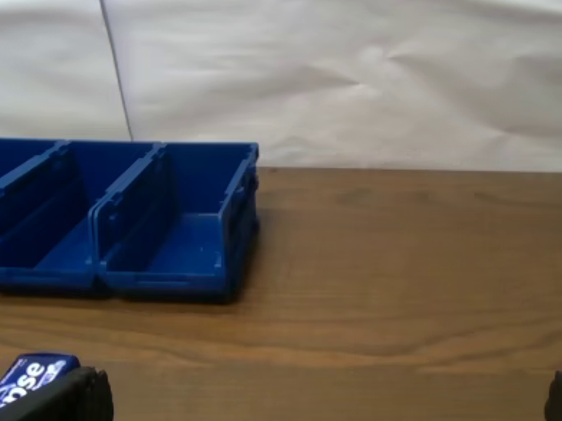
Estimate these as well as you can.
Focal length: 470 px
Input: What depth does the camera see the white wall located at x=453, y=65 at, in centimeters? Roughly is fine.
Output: Maybe 53 centimeters.
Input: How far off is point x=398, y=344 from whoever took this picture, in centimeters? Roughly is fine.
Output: It's roughly 33 centimeters from the lens.
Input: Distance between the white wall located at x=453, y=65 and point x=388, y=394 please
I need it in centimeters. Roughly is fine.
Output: About 40 centimeters apart.
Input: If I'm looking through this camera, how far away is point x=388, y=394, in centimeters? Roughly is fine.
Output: About 29 centimeters from the camera.
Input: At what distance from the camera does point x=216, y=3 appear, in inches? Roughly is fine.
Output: Looks like 21 inches.
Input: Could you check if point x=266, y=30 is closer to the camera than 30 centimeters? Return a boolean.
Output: False
